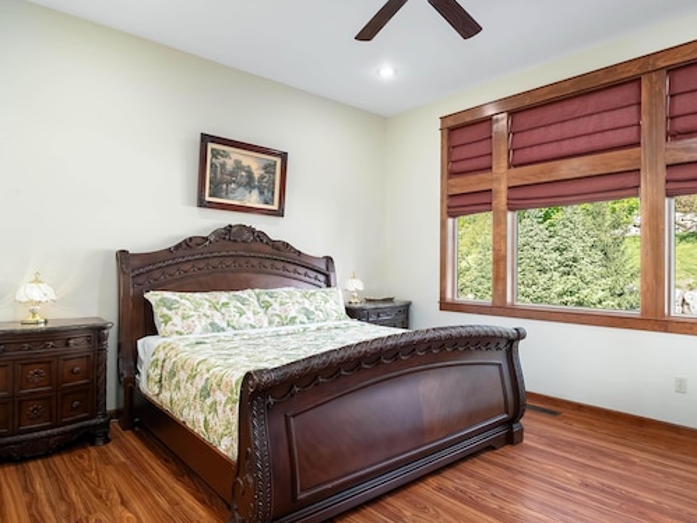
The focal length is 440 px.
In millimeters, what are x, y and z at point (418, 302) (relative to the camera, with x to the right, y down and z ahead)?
(820, 479, 5121)

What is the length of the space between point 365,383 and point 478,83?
11.5ft

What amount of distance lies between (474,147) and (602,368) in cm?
242

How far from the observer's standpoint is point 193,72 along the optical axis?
3999 mm

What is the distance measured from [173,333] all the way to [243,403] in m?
1.68

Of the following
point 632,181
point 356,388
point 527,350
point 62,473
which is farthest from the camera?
point 527,350

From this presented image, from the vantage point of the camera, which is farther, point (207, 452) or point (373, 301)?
point (373, 301)

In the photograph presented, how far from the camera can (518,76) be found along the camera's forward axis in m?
4.17

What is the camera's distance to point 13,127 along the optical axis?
10.5ft

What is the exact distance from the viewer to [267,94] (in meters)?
4.47

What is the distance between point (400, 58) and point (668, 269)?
279 centimetres

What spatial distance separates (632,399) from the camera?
3.40m

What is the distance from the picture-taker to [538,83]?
4.02 meters

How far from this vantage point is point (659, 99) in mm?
3295

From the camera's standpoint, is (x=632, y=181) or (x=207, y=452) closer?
(x=207, y=452)

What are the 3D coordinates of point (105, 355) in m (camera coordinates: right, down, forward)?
(-1.65, 0.64, 3.11)

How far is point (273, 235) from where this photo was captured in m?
4.51

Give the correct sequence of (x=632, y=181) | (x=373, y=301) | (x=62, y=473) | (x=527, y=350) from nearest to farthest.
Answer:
1. (x=62, y=473)
2. (x=632, y=181)
3. (x=527, y=350)
4. (x=373, y=301)

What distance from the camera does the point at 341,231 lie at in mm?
5077

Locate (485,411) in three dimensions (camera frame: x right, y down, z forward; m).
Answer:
(0.89, 0.98, 2.84)

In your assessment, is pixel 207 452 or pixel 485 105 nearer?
pixel 207 452

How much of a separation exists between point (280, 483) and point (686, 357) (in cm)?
306

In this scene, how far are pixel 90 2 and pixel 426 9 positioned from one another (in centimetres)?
238
